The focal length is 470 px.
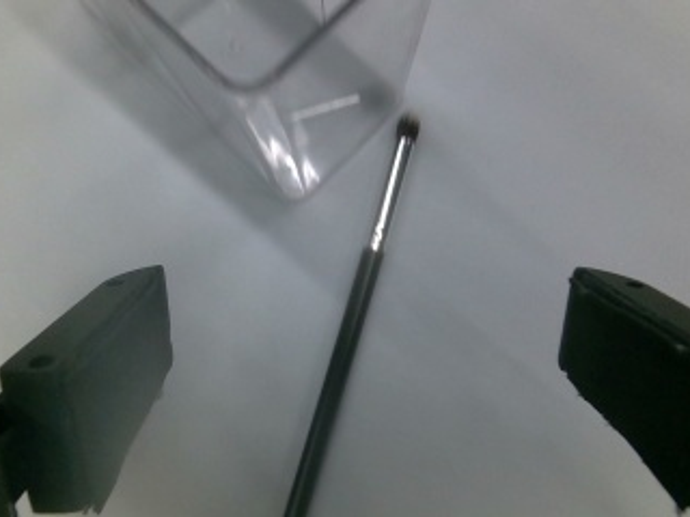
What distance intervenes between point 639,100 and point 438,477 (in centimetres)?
15.0

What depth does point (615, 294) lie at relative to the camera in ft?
0.277

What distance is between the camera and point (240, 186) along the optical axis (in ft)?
0.552

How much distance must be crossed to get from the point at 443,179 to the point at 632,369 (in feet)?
0.331

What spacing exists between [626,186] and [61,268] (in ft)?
0.668

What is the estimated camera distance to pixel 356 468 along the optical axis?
0.156 m

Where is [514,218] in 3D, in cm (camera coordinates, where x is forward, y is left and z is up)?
(16.7, -5.9, 1.4)

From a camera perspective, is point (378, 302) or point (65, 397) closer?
point (65, 397)

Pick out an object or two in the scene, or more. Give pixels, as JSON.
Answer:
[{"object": "clear plastic two-compartment holder", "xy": [287, 87]}]

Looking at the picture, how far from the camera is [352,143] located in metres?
0.168

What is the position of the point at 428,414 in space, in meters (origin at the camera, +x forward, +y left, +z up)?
(0.159, -0.028, -0.052)

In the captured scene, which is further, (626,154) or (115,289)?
(626,154)

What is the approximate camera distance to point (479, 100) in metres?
0.172

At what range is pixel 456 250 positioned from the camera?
0.165 m

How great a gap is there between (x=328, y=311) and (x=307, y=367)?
21 mm

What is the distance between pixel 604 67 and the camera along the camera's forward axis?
17.3 centimetres

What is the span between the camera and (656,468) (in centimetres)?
7.6

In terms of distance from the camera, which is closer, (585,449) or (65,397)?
(65,397)
